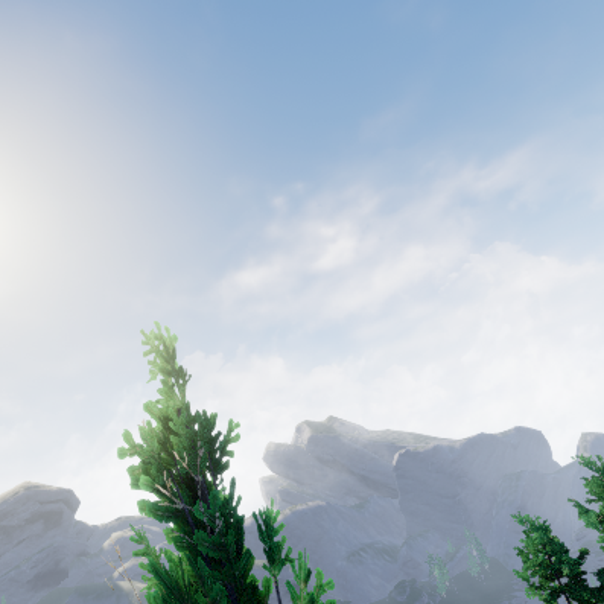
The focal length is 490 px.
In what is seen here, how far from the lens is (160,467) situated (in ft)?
8.08

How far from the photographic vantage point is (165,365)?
9.92ft

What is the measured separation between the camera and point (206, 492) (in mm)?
2475

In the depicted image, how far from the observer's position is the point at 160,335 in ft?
10.4

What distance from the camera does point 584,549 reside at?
2646 cm

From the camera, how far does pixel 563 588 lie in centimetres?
2551

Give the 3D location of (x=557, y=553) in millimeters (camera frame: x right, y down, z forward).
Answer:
(12946, 13353, 25527)

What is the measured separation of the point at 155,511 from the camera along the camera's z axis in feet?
7.76

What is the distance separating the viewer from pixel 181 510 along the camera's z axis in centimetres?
245

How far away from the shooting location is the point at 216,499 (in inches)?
92.2
